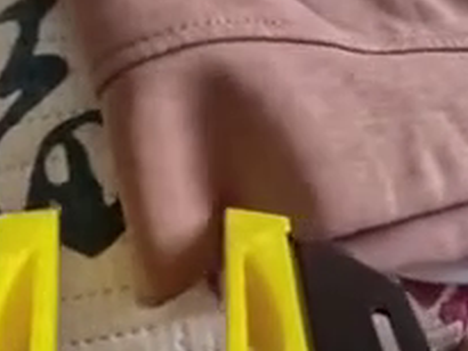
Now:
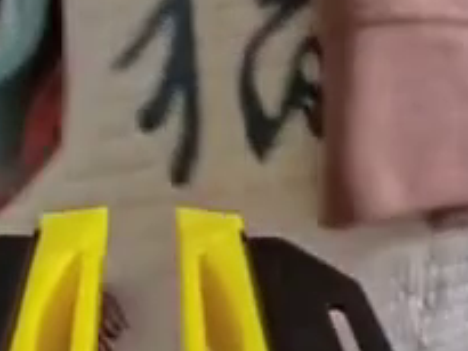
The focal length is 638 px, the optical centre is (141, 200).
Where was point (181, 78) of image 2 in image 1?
out of view
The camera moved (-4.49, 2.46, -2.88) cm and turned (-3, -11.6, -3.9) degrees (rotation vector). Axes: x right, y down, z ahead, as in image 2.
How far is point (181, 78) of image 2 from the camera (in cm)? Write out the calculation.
Same point in image 1: out of view, so can't triangulate
Estimated depth: about 23.2 cm
